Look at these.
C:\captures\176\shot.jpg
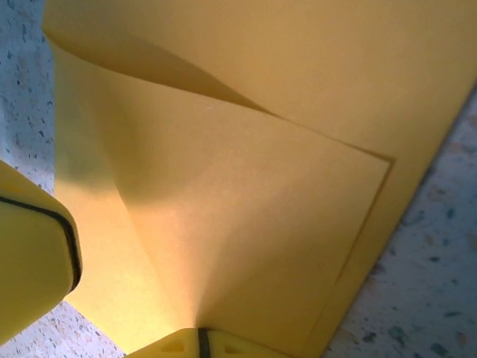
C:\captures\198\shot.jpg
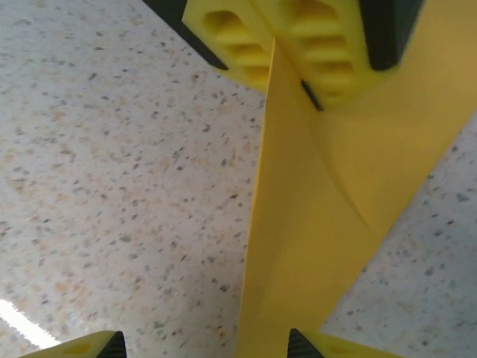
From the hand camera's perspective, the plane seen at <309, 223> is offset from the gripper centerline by 10 millimetres up.
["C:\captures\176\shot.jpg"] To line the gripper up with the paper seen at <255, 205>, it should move 9 millimetres to the right and 44 millimetres up.
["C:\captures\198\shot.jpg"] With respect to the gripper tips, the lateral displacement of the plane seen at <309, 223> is 40 millimetres to the right.
